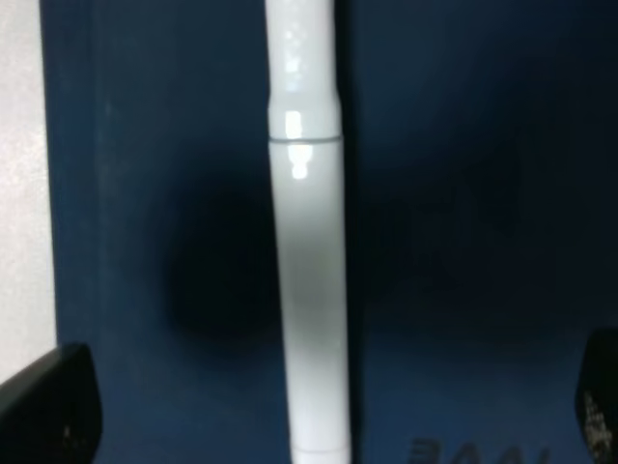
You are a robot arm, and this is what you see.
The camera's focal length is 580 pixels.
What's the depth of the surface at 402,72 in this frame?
14.0 centimetres

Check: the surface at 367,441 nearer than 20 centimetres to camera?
yes

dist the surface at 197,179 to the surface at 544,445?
12.5 centimetres

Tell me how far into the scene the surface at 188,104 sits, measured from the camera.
14.4 centimetres

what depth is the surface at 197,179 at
14.7 centimetres

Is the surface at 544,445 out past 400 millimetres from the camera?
no

